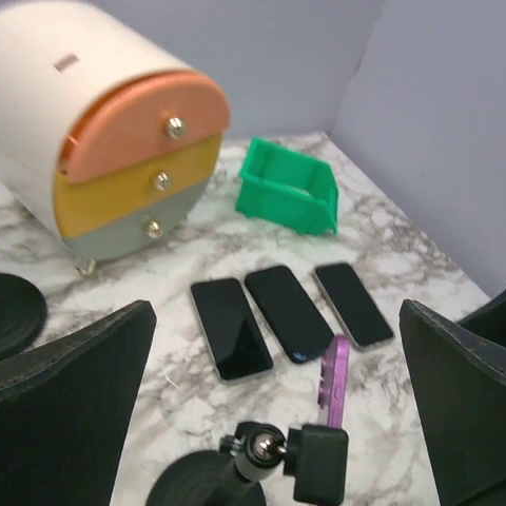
To push the purple phone off the farther of the photo's left and right edges, which side of it do I poke, left or right? -> right
If this photo were rotated 90 degrees counterclockwise, would the black phone stand at x=0, y=308 end up nearer the bottom or top? -> bottom
Want the purple phone farther from the image centre? Push it from which side, right or left? -> left
Poking the black phone stand at x=0, y=308 so it moves toward the image's vertical centre line: right or left side? -> left
